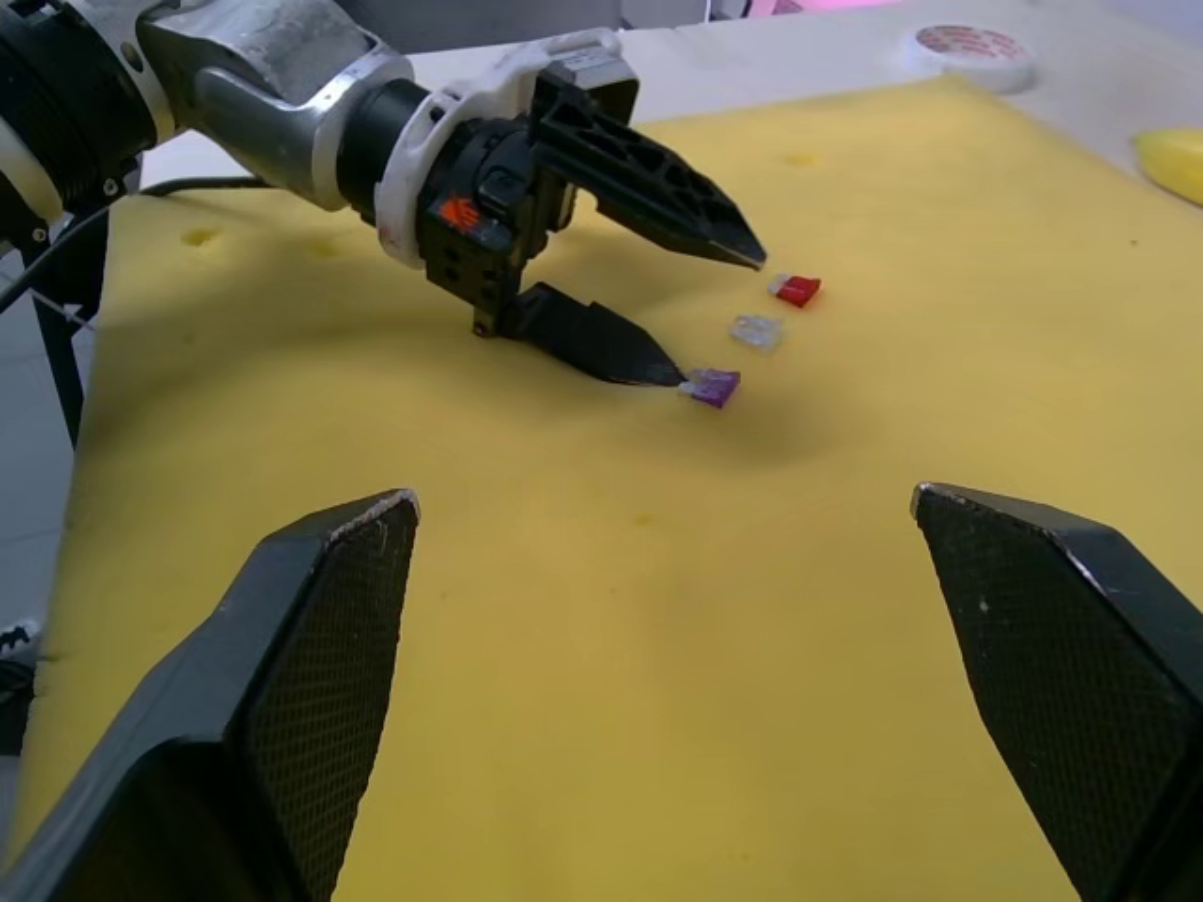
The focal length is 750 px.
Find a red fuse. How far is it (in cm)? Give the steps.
Position in the image: (796, 290)
Edges: (769, 288), (815, 293)
Size in the image = √((815 − 769)² + (293 − 288)²) = 46 px
Physical size ≈ 2.0 cm
Distance from the camera = focal length × physical size ÷ size in the image = 750 × 2.0 ÷ 46 = 32.6 cm
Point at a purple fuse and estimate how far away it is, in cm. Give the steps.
Position in the image: (711, 386)
Edges: (690, 375), (732, 392)
Size in the image = √((732 − 690)² + (392 − 375)²) = 45 px
Physical size ≈ 1.7 cm
Distance from the camera = focal length × physical size ÷ size in the image = 750 × 1.7 ÷ 45 = 28.3 cm
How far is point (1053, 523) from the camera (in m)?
0.08
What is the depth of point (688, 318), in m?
0.30
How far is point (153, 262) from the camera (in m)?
0.32
